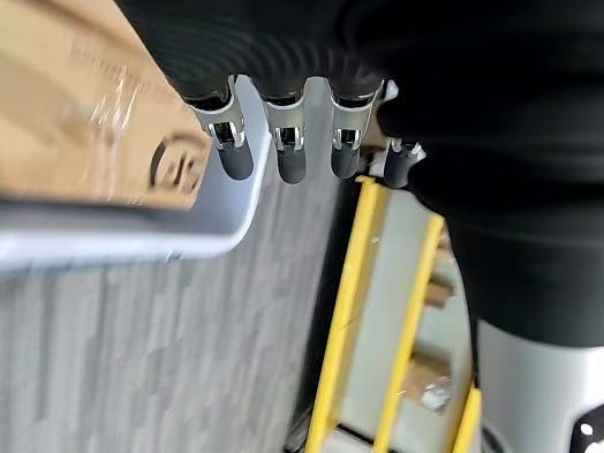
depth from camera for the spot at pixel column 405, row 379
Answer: 1503 mm
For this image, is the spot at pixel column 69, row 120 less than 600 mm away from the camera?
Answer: yep
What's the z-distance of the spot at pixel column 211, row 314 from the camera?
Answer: 973 mm
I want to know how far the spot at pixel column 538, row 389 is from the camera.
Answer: 58 mm
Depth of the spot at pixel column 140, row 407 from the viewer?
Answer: 834 mm
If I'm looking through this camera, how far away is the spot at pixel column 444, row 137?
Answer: 55 mm
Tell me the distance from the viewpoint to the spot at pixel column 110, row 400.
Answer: 760 mm
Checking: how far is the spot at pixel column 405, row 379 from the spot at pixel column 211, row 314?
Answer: 968 mm
